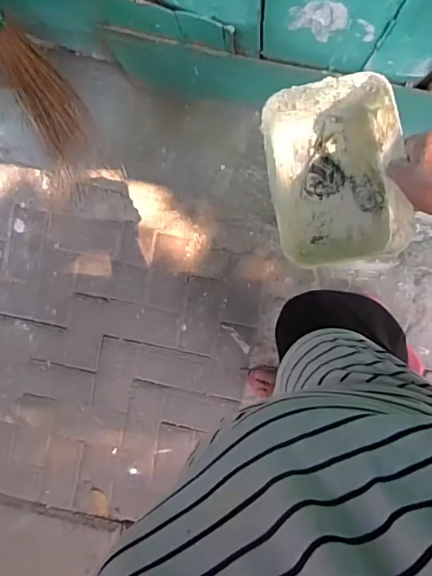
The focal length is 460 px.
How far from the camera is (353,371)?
0.554m

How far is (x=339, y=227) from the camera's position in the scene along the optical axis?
56.8 centimetres

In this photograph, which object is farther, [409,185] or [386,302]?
[386,302]

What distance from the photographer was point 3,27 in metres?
0.850

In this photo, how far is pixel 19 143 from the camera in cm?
132.6

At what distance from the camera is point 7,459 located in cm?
144.4

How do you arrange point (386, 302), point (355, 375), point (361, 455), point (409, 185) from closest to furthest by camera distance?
point (361, 455)
point (409, 185)
point (355, 375)
point (386, 302)

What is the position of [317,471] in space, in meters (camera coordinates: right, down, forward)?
(0.058, 0.106, 0.265)

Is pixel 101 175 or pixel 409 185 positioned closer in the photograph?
pixel 409 185

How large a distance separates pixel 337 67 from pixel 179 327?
771mm

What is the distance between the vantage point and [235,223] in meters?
1.262

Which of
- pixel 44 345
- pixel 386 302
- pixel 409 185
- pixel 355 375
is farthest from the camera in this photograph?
pixel 44 345

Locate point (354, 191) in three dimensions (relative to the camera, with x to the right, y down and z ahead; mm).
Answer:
(167, -116, 553)

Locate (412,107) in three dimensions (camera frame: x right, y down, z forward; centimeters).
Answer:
(40.3, -37.1, 94.0)

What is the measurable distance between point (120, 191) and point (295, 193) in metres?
0.832

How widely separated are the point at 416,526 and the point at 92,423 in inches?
51.13

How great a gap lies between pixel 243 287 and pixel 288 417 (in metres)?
0.974

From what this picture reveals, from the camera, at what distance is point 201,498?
300mm

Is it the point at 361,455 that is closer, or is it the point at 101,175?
the point at 361,455

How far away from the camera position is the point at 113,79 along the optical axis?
1271mm

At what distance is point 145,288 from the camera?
4.296 feet

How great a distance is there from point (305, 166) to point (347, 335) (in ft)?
0.767

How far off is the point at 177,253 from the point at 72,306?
0.351 meters
